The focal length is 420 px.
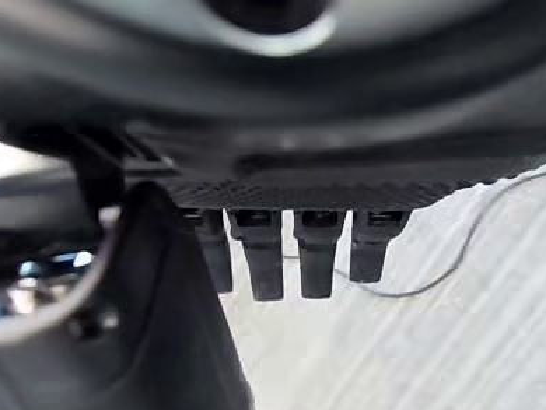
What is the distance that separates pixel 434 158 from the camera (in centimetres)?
7.2

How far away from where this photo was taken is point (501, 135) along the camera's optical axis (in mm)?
66

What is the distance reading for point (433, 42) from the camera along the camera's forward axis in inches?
2.23

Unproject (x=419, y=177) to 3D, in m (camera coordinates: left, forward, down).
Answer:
(-0.028, 0.078, -0.005)

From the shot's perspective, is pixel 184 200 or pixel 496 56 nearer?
pixel 496 56

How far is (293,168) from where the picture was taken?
0.244ft

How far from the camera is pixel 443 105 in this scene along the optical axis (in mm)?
61

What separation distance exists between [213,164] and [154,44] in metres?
0.02

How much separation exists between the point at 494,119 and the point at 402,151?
15 mm

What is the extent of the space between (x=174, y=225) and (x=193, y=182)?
1.6 centimetres

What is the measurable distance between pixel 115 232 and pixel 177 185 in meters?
0.02

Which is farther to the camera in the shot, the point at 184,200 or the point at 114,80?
the point at 184,200

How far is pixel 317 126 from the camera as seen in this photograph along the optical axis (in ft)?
0.20

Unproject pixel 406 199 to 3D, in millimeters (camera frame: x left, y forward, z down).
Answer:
(-28, 87, -1)

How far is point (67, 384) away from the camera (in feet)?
0.17

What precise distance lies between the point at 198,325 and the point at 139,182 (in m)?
0.02

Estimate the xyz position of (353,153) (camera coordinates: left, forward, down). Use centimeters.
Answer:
(-1.3, 7.0, -0.8)

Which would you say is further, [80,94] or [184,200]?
[184,200]

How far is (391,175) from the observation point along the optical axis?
0.08 m

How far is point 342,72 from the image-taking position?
0.06 meters

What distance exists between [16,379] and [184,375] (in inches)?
0.79
